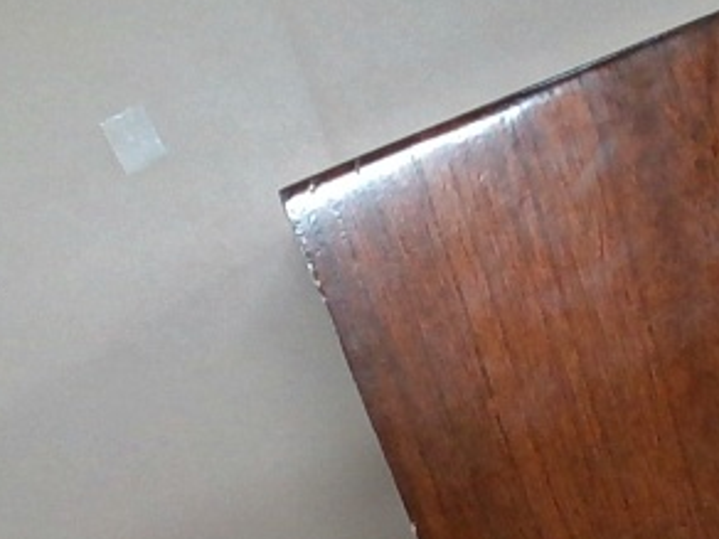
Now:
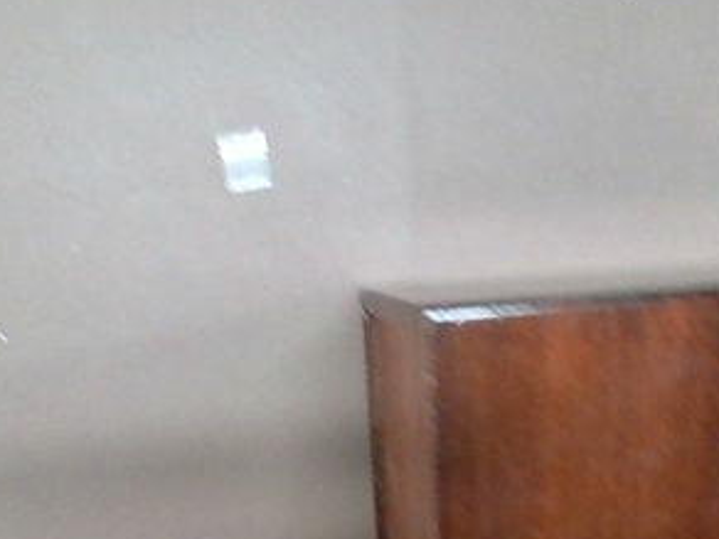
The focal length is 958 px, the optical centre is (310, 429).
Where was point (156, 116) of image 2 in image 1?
[31, 125]
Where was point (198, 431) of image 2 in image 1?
[178, 432]
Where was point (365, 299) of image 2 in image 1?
hidden
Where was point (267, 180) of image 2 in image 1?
[161, 151]
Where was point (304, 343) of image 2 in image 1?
[256, 306]
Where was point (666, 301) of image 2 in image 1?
[552, 90]
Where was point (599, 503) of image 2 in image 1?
[554, 348]
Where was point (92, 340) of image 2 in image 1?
[42, 372]
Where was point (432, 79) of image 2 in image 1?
out of view
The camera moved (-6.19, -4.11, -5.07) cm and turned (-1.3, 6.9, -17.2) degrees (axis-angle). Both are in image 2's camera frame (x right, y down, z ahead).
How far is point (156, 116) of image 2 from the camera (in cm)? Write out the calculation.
In image 1: (31, 125)
Lens distortion: small
With the camera's turn undone = (31, 125) rotated by (1.3, -6.9, 17.2) degrees = (12, -1)
Parallax in x = 12 − 156 = -144 px
Pixels from centre = 12 − 310 = -298 px
Depth = (focal length × move right − pixels from centre × move ahead) / parallax = (958 × (-6.19) − (-298) × (-5.07)) / (-144) = (-5930.02 − 1510.86) / (-144) = -7440.88 / (-144) = 51.7 cm
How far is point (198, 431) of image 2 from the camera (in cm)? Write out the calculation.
In image 1: (178, 432)
Lens distortion: small
With the camera's turn undone = (178, 432) rotated by (1.3, -6.9, 17.2) degrees = (68, 353)
Parallax in x = 68 − 198 = -130 px
Pixels from centre = 68 − 310 = -242 px
Depth = (focal length × move right − pixels from centre × move ahead) / parallax = (958 × (-6.19) − (-242) × (-5.07)) / (-130) = (-5930.02 − 1226.94) / (-130) = -7156.96 / (-130) = 55.1 cm
